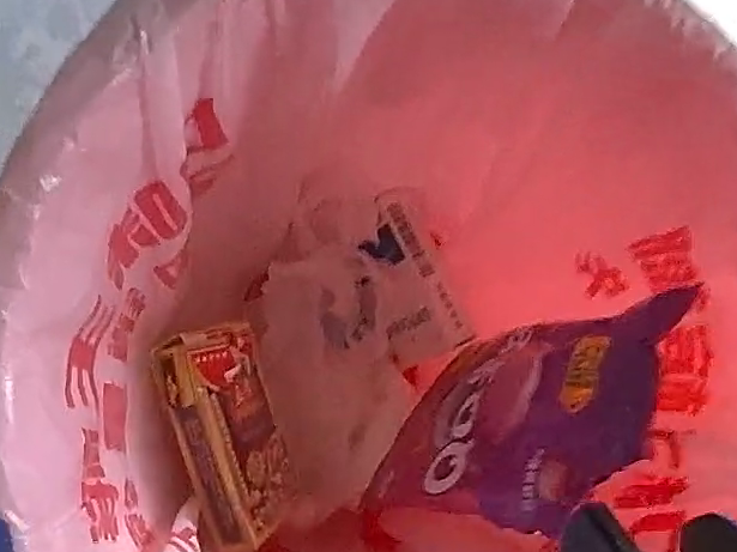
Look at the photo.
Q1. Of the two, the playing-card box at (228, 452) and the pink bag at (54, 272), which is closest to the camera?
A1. That's the pink bag.

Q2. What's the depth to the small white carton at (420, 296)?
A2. The small white carton at (420, 296) sits about 360 millimeters away.

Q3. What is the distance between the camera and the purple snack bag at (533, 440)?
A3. I'd estimate 254 millimeters.

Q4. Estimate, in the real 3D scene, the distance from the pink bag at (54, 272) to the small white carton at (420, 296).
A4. About 225 millimeters.

